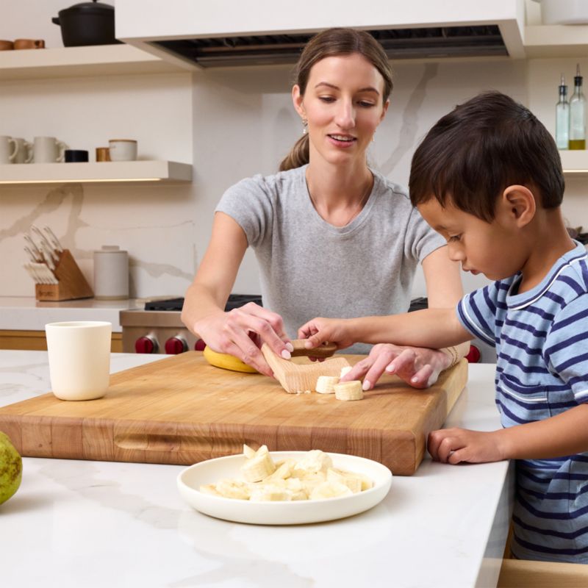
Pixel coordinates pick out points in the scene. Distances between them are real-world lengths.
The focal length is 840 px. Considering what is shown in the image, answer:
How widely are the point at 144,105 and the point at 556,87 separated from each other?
5.40ft

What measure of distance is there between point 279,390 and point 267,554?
0.56 metres

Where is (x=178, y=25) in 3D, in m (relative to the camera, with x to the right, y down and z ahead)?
(-0.37, -0.87, 2.71)

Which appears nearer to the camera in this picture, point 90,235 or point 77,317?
point 77,317

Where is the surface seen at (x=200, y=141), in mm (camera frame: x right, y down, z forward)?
(-384, -626, 3439)

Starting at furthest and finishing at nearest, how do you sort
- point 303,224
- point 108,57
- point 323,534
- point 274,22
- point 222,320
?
1. point 108,57
2. point 274,22
3. point 303,224
4. point 222,320
5. point 323,534

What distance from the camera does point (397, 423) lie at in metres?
1.00

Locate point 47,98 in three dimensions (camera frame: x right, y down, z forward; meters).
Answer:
(-1.06, -0.84, 3.62)

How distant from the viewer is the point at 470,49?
2941 mm

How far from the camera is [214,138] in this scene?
3432mm

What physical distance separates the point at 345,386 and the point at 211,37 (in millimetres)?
1942

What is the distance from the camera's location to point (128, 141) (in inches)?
130

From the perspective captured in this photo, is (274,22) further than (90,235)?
No

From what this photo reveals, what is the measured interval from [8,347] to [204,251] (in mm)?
864

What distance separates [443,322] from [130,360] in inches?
27.8

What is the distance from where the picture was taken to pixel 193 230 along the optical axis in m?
3.47

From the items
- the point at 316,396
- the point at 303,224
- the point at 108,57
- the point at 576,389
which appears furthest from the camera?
the point at 108,57

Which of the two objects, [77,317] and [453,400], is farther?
[77,317]

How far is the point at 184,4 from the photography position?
8.79ft

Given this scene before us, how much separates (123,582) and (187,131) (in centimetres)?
297

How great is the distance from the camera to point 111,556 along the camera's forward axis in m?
0.70

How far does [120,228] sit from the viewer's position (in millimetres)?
3568

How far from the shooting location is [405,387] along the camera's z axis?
4.10 ft
